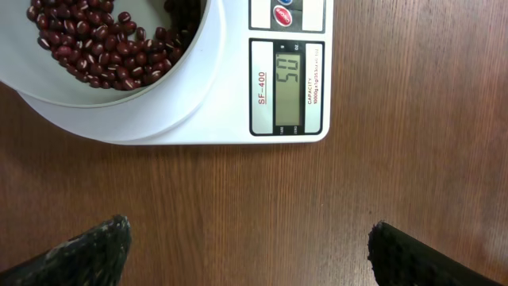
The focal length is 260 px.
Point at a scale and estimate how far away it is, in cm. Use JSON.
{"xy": [244, 94], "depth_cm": 18.3}
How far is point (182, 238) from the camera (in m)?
0.219
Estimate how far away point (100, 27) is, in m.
0.148
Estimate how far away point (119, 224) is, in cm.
8.8
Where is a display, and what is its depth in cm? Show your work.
Pixel: (288, 60)
Endpoints: (288, 53), (288, 125)
Size in the image = 125 - 53 = 72 px
True size: about 5.2 cm
Depth = focal length * true size / size in the image = 260 * 5.2 / 72 = 18.8 cm
